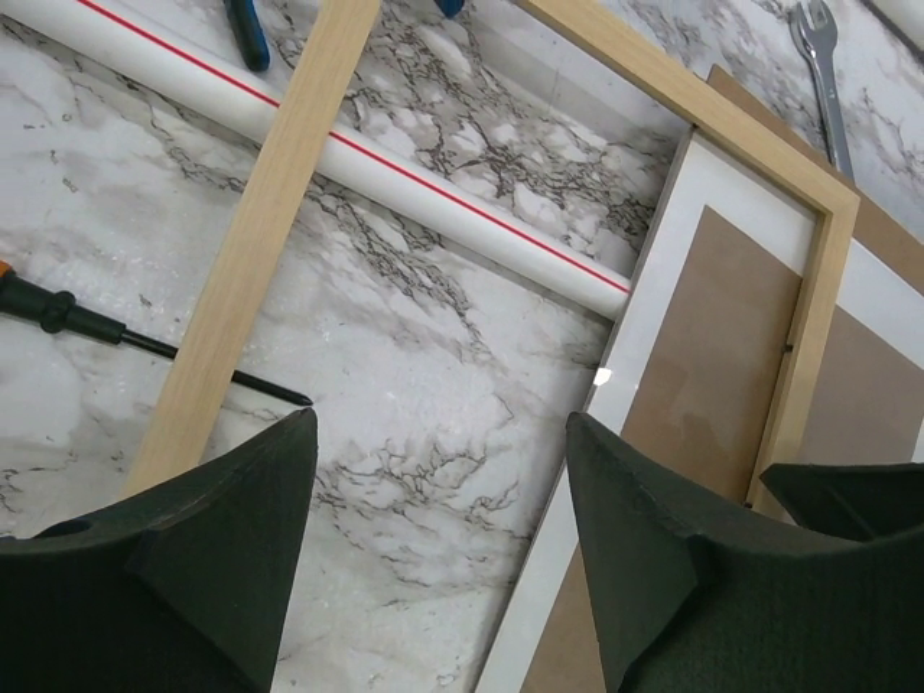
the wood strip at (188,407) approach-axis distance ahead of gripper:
4.0 cm.
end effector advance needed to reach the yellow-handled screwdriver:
6.6 cm.
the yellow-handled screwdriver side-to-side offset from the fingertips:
Left 15.6 cm.
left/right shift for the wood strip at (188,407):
Left 9.9 cm.
